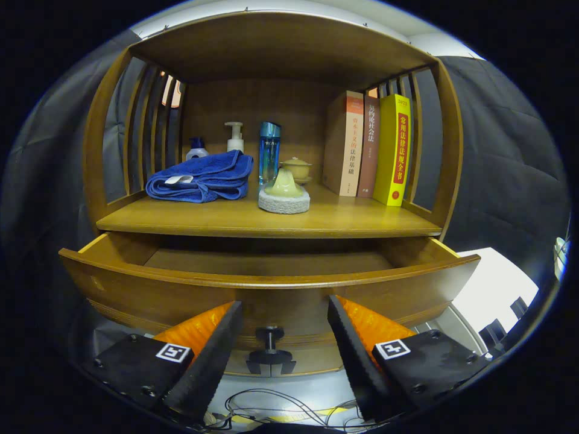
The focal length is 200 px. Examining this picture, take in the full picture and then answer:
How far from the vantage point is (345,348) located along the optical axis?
8.1cm

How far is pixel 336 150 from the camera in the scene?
432 mm

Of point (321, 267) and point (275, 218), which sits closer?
point (275, 218)

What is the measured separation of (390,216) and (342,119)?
26.2 centimetres

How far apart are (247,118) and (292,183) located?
13.68 inches

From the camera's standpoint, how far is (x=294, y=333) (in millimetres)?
144

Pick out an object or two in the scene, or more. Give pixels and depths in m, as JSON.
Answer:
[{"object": "white pump bottle", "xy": [234, 137], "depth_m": 0.467}, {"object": "small blue-capped bottle", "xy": [196, 147], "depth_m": 0.456}, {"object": "folded blue towel", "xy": [204, 176], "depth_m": 0.309}, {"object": "wooden drawer", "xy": [270, 289], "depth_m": 0.128}, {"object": "lidded cup", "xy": [297, 169], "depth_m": 0.462}, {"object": "tall blue bottle", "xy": [268, 150], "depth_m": 0.467}]

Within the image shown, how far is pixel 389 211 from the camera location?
321 mm

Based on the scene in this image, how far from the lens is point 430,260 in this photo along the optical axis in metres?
0.252

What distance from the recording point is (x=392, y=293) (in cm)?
14.5

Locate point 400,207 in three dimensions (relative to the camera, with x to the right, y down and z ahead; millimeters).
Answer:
(223, -24, 354)

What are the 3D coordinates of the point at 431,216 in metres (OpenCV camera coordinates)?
(0.245, -0.005, 0.276)

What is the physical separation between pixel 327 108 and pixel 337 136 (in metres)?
0.150

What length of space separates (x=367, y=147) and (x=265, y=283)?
1.260 feet

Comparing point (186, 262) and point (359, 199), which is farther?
point (359, 199)

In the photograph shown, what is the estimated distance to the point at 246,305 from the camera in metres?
0.131

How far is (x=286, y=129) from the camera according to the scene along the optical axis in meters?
0.503

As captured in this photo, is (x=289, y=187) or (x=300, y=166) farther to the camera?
(x=300, y=166)
